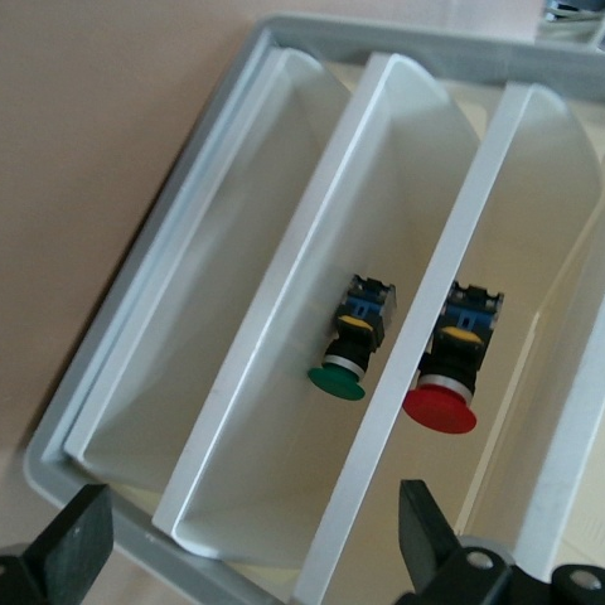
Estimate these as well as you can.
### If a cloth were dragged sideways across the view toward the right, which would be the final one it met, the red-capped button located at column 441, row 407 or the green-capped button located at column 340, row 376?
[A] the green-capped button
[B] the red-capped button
B

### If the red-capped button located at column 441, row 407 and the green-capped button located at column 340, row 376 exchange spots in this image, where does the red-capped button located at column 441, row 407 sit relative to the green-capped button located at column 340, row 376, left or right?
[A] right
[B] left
B

